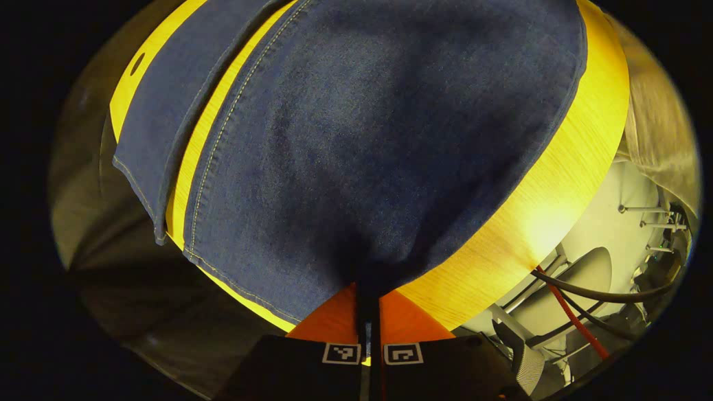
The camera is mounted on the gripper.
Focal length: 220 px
Of the spot at [263, 174] and the spot at [354, 307], which has the smaller depth?
[A] the spot at [263, 174]
[B] the spot at [354, 307]
B
If I drew a straight line from the yellow wooden table @ [551, 206] to the spot at [249, 134], how long would it be?
[A] 0.217 m
[B] 0.116 m
A
What's the distance to the yellow wooden table @ [551, 206] from the camera position?
[A] 0.108 m
[B] 0.234 m
A
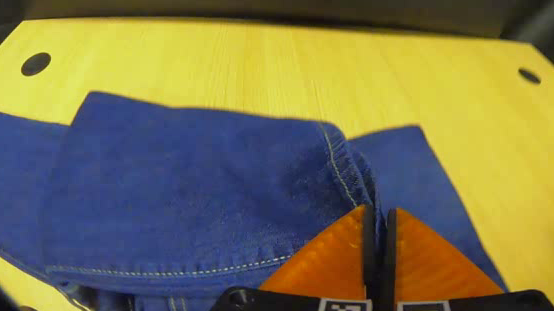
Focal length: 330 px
If I drew a straight line from the spot at [249, 296] to the spot at [372, 284], how long would it be?
[A] 0.039 m
[B] 0.056 m
A
What's the distance to the spot at [249, 296] from the camera position?
[A] 0.131 m
[B] 0.084 m
B
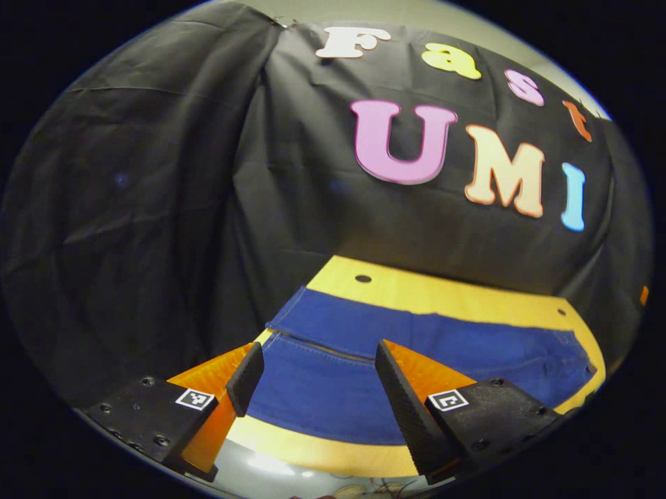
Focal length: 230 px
If I drew a straight line from the spot at [317, 220] to the spot at [513, 237], how long would it be?
[A] 0.638 m
[B] 1.488 m
[C] 0.418 m
[D] 0.974 m
A
What's the distance to the spot at [505, 308] from the camera position?
[A] 0.269 m
[B] 0.503 m
B
